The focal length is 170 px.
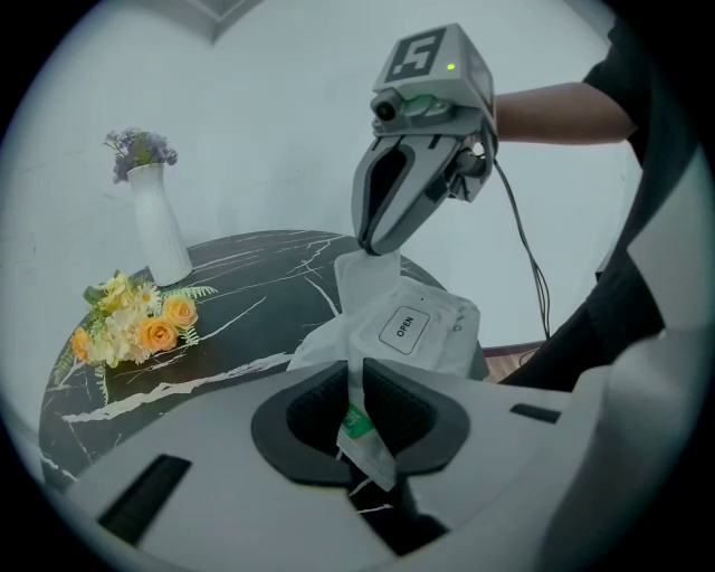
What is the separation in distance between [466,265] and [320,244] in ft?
1.814

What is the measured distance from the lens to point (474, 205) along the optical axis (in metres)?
0.475

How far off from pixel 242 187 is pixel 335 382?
70.9 cm

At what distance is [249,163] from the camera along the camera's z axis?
459 mm

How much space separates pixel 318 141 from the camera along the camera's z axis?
427mm

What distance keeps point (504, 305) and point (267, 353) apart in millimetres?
995

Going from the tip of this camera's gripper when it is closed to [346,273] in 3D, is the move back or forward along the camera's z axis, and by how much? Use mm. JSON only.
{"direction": "forward", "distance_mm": 37}

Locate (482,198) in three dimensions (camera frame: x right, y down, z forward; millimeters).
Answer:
(427, -286, 459)

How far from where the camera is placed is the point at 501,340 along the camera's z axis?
32.32 inches

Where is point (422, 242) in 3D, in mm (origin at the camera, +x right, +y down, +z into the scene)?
(235, -140, 566)

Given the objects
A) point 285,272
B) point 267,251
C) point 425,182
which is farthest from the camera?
point 267,251

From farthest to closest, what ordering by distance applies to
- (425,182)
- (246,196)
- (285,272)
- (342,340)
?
(246,196) → (285,272) → (342,340) → (425,182)

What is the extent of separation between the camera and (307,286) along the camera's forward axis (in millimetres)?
265

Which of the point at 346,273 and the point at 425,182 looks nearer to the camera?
the point at 425,182

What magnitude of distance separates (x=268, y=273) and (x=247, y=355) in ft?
0.603

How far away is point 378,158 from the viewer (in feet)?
0.432

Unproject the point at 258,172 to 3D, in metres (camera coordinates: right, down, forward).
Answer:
(-0.342, -0.384, 0.477)

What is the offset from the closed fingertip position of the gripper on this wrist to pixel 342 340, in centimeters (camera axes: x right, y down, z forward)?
(-1.9, -0.8, 1.8)

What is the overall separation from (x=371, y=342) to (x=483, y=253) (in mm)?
666

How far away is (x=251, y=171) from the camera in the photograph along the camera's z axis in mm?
474

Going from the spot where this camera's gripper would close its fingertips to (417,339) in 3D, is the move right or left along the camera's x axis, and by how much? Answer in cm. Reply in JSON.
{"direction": "right", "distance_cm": 4.1}

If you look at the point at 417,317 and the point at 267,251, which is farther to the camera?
the point at 267,251

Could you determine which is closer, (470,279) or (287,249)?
(287,249)

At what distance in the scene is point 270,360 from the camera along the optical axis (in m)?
0.148

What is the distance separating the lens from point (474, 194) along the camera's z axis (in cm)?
15.4

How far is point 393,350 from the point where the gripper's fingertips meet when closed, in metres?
0.024

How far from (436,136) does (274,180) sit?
57.9cm
